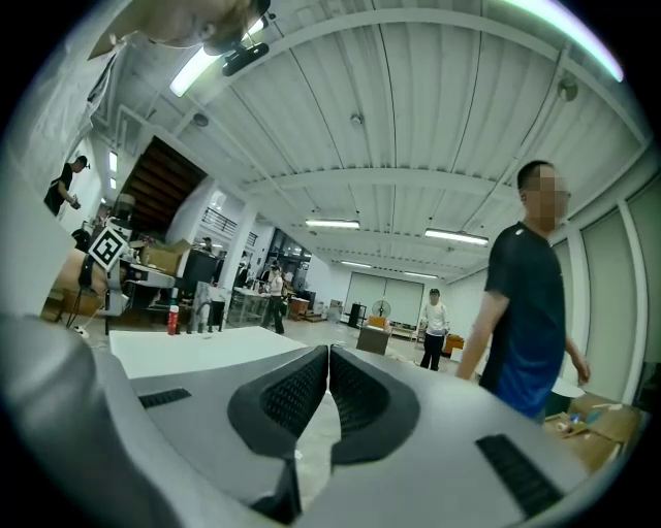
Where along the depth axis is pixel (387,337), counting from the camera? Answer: Approx. 2211 mm
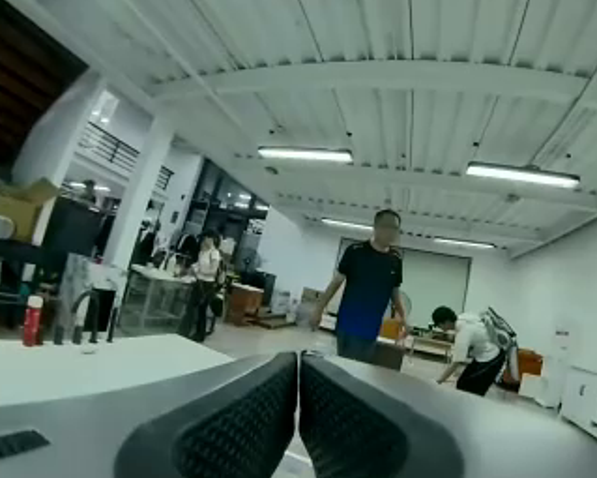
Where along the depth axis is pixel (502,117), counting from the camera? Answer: Approx. 2073 mm
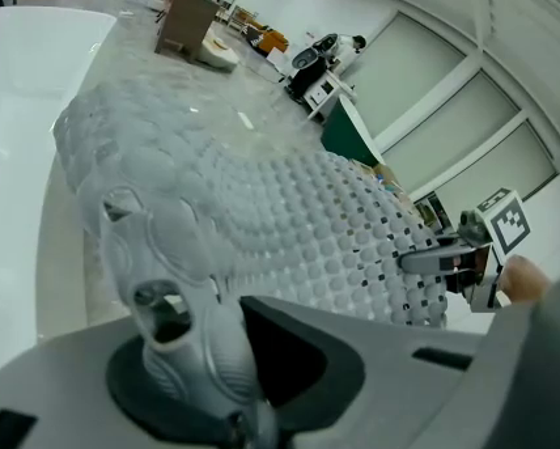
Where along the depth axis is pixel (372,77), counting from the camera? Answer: Approx. 2949 mm
